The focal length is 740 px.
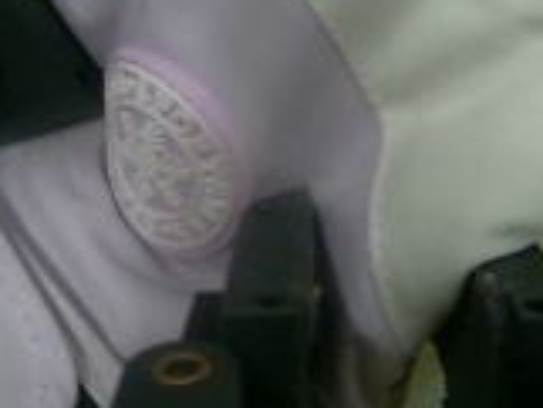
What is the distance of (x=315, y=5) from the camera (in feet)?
0.264

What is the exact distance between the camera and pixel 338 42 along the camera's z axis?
8.2 centimetres

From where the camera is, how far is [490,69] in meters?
0.078

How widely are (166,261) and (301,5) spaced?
4.1 centimetres

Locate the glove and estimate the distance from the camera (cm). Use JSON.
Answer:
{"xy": [463, 21], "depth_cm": 7.7}

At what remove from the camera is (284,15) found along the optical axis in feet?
0.270

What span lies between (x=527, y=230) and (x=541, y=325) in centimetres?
1.3

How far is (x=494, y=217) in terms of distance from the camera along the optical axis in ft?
0.262

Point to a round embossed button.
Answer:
(166, 166)

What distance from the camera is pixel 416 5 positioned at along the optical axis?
7.8cm

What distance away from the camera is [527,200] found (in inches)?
3.08

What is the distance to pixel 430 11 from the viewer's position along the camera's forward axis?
0.078m

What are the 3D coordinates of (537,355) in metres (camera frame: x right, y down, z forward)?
(0.026, 0.015, 0.071)

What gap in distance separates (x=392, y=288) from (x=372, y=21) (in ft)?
0.099

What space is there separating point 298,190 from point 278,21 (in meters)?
0.021

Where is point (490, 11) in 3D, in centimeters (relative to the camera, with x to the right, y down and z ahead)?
(2.3, -2.0, 7.6)
